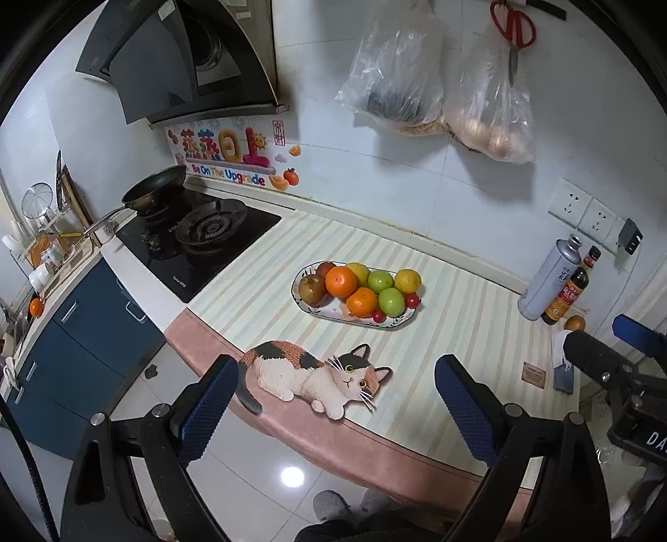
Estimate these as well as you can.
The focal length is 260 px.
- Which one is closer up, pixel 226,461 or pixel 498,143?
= pixel 498,143
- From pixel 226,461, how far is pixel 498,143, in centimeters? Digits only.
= 146.5
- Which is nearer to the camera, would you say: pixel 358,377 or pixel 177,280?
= pixel 358,377
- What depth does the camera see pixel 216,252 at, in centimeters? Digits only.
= 68.6
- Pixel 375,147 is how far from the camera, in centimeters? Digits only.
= 54.7
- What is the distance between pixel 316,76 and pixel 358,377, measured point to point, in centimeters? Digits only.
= 68.2
